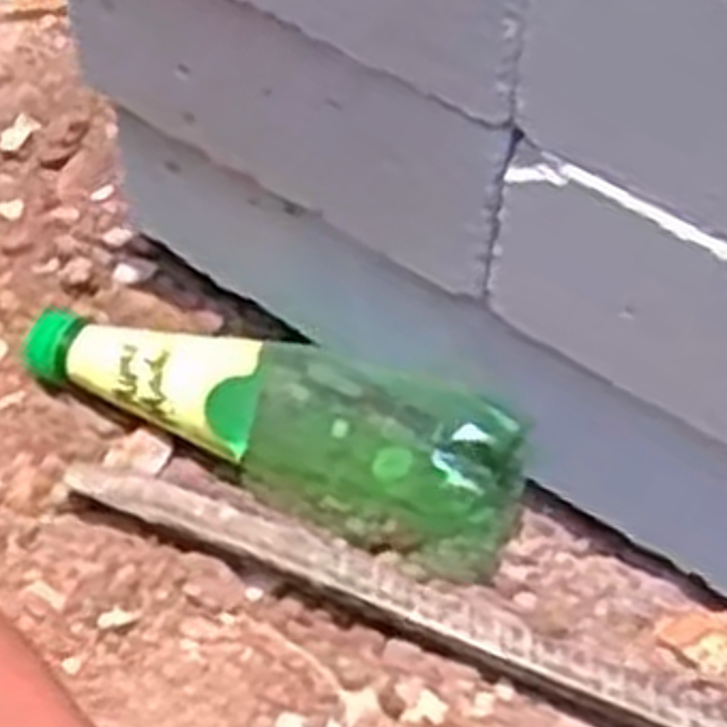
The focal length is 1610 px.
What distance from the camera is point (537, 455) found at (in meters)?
0.659

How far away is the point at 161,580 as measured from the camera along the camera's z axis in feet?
2.154

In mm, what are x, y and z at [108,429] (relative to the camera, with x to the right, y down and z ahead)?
(-109, 28, 714)

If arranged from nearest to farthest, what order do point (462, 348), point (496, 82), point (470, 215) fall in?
point (496, 82) < point (470, 215) < point (462, 348)

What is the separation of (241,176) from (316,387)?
0.111 meters

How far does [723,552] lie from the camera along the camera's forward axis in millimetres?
628

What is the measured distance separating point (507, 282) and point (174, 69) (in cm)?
15.3

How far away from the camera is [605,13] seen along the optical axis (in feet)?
1.520

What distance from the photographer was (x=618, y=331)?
568 millimetres

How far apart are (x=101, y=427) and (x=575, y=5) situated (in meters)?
0.329

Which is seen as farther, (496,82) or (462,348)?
(462,348)

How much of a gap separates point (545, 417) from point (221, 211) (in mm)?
167

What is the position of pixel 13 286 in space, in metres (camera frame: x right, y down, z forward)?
(-0.159, -0.036, 0.756)

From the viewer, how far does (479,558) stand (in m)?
0.681

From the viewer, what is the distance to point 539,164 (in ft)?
1.743

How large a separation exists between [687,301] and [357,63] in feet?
0.452

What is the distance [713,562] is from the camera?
2.102 feet

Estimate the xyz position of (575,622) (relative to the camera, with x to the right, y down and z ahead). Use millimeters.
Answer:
(87, 106, 667)

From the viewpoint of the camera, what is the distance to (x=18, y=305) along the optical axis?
75.2cm

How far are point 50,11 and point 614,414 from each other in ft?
1.385

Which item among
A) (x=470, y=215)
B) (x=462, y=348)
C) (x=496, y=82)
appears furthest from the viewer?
(x=462, y=348)

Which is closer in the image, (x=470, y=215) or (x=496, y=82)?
(x=496, y=82)
